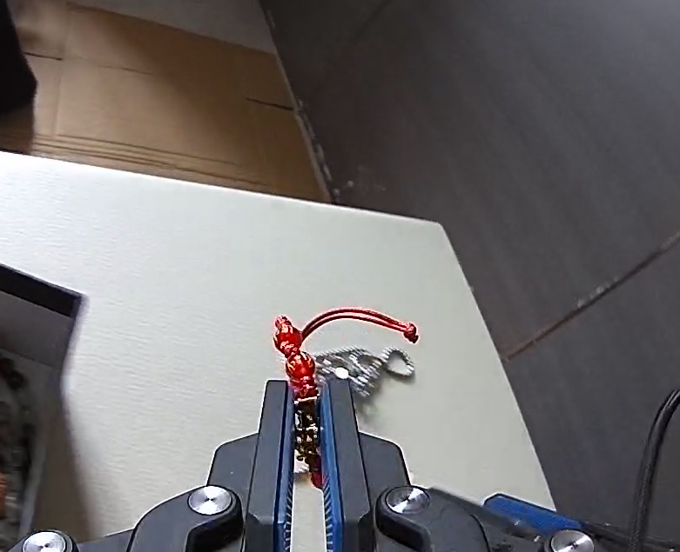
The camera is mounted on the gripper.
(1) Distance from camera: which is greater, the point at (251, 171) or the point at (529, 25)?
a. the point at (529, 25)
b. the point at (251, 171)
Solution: b. the point at (251, 171)
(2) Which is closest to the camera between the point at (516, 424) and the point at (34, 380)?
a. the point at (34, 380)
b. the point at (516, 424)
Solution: a. the point at (34, 380)
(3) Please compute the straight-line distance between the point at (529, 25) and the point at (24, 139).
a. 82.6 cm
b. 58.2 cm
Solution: a. 82.6 cm
